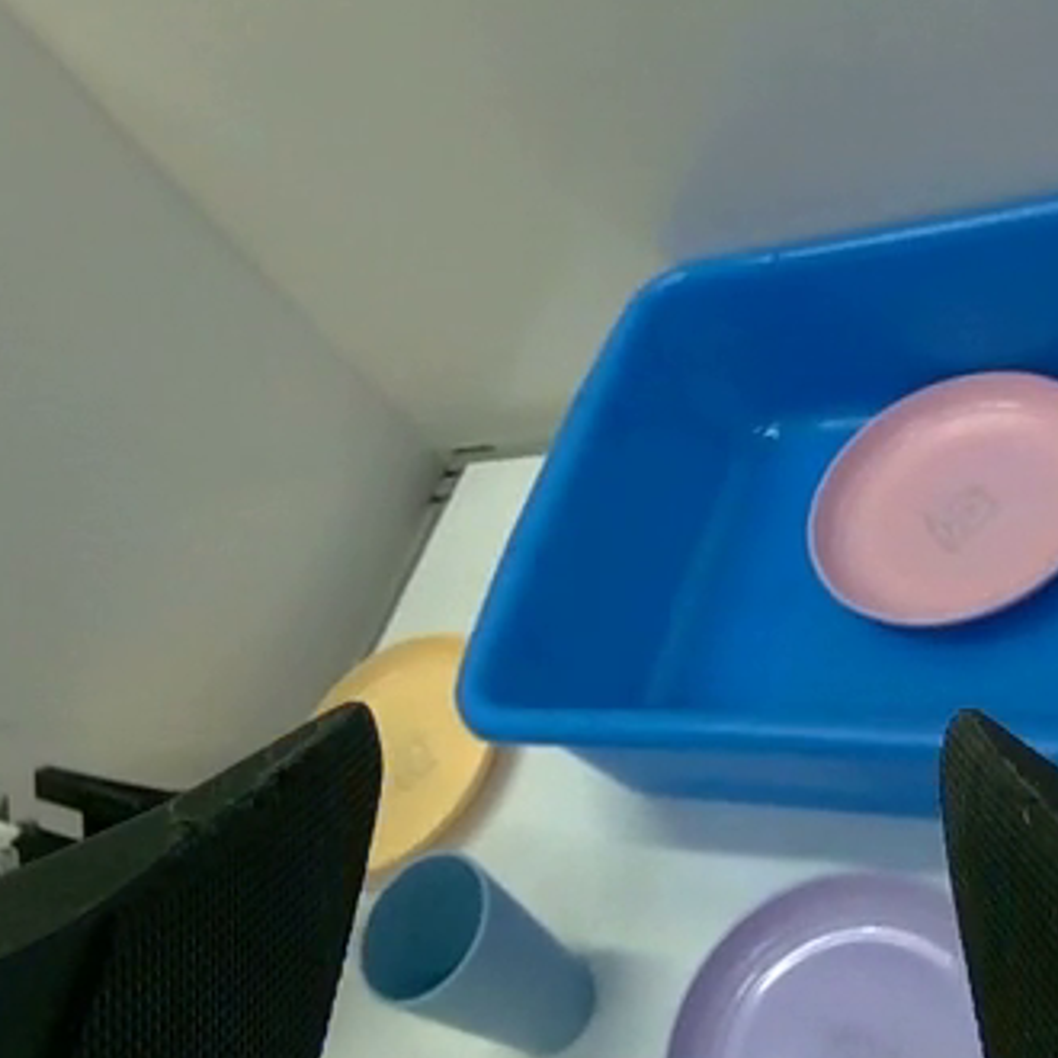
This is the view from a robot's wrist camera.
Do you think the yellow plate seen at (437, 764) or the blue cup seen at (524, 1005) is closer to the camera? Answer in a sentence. Of the two, the yellow plate seen at (437, 764) and the blue cup seen at (524, 1005), the one nearest the camera is the blue cup.
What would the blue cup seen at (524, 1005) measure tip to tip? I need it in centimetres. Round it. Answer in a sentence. Measured along its longest side, the blue cup seen at (524, 1005) is about 14 centimetres.
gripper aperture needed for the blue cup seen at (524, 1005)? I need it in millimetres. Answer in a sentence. Side to side, the width of the blue cup seen at (524, 1005) is about 72 millimetres.
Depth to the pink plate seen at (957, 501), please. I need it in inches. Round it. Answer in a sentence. The camera is separated from the pink plate seen at (957, 501) by 32 inches.
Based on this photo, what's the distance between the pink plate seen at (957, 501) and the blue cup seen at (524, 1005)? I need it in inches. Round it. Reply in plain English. Straight-line distance, the pink plate seen at (957, 501) to the blue cup seen at (524, 1005): 16 inches.
